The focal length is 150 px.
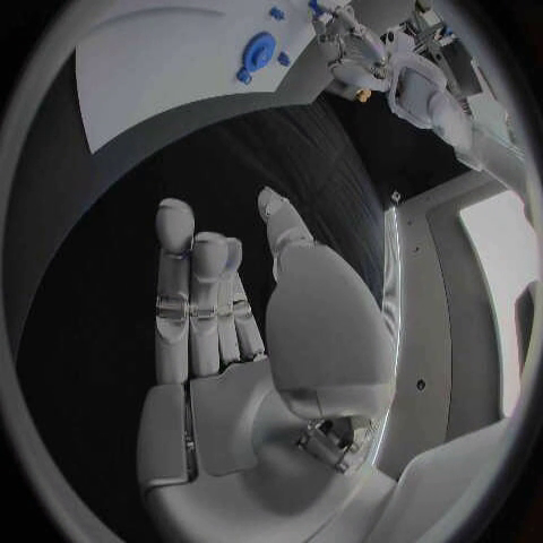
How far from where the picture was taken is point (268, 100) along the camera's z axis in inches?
12.49

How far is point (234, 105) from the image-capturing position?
0.248 m

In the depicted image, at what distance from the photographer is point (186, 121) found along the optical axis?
0.185 metres

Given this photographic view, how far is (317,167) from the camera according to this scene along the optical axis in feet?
3.895

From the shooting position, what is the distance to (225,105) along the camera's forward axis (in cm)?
22.8

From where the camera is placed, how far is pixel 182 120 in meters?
0.177
